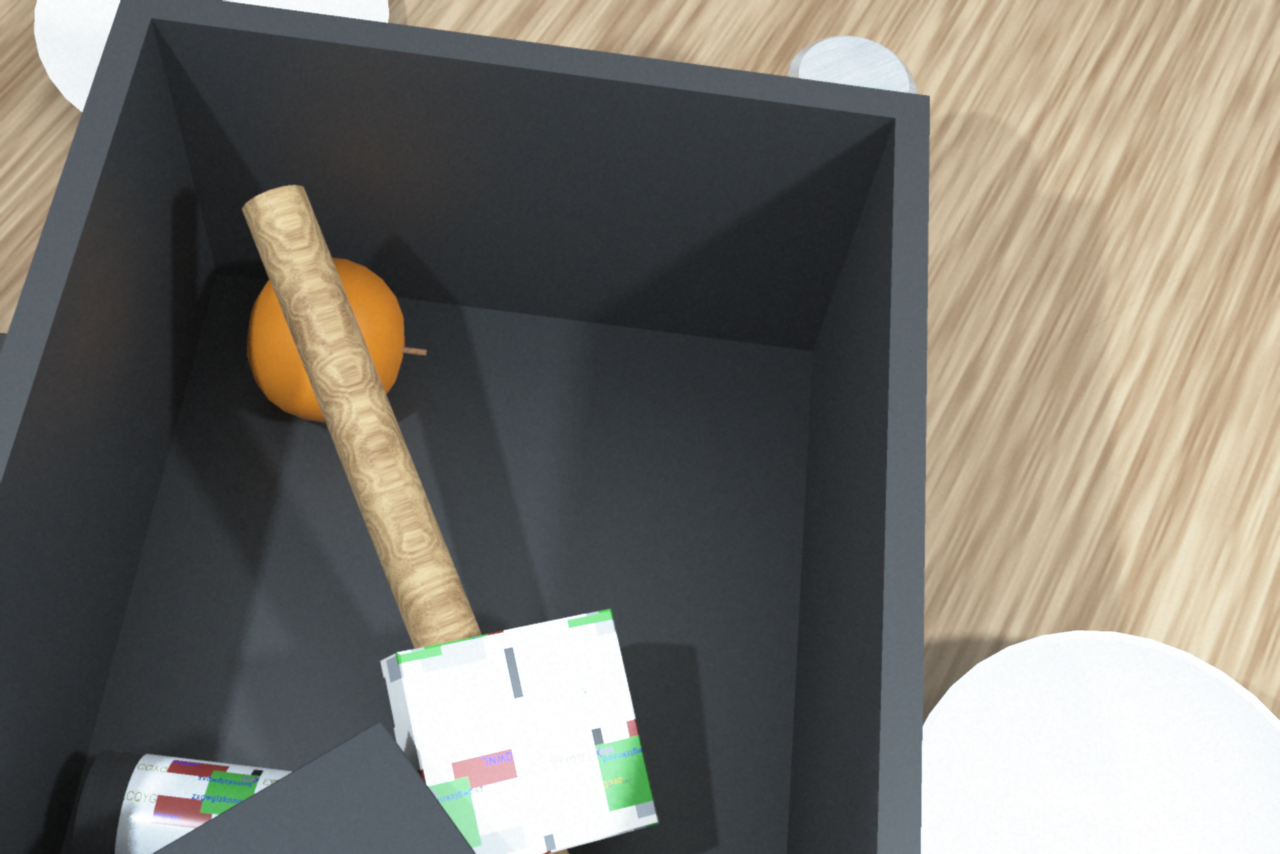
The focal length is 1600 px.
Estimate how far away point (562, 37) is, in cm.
81.7
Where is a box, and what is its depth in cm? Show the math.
Position in the image: (525, 734)
Edges: (414, 766), (634, 716)
Size in pixels = sqrt((634 - 414)^2 + (766 - 716)^2) = 226 px
True size ≈ 8.2 cm
Distance = focal length * true size / size in pixels = 1600 * 8.2 / 226 = 58.1 cm
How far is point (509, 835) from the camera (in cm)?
55.4
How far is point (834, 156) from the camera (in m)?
0.61
